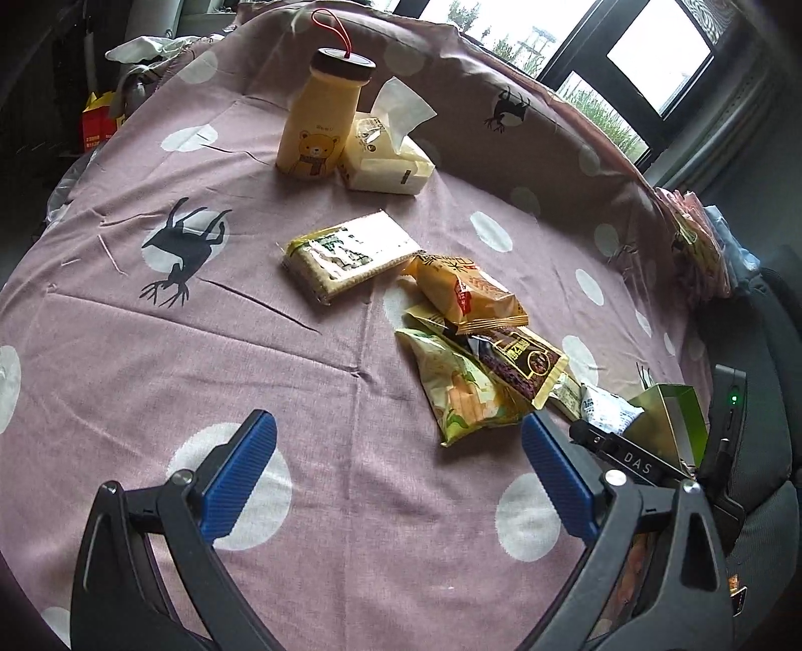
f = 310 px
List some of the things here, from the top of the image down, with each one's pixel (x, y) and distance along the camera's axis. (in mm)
yellow bear bottle: [318, 124], 235 mm
small white packet: [379, 154], 274 mm
tissue pack: [369, 160], 275 mm
brown snack package: [468, 298], 212 mm
brown snack package: [517, 357], 210 mm
brown snack package: [565, 395], 252 mm
green snack bag: [463, 400], 192 mm

